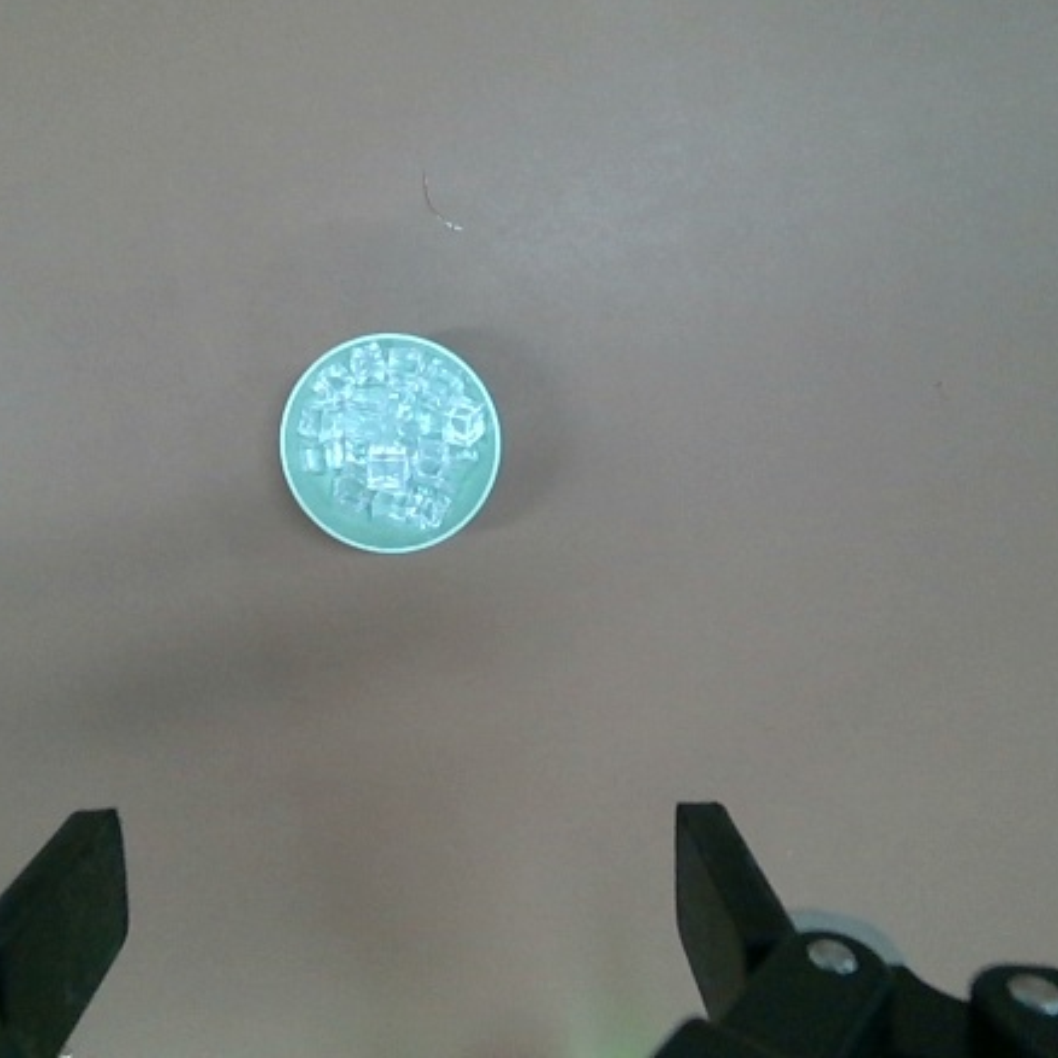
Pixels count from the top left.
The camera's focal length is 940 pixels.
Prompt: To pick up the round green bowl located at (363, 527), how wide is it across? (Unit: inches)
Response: 5.4 inches or so.

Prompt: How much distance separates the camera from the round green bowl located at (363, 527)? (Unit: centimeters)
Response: I'd estimate 59.4 centimeters.

